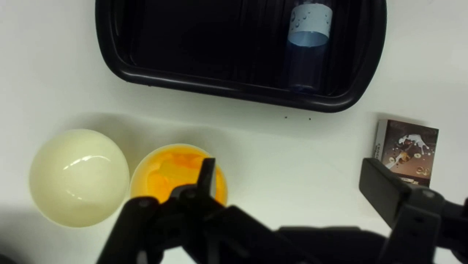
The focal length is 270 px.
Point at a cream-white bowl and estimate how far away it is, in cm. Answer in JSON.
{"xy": [79, 179], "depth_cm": 24.4}
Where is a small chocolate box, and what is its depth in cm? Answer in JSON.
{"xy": [411, 150], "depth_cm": 24.9}
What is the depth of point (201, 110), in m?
0.265
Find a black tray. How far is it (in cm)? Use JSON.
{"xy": [219, 88], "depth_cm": 23.0}
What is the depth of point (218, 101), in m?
0.265
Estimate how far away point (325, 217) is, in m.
0.269
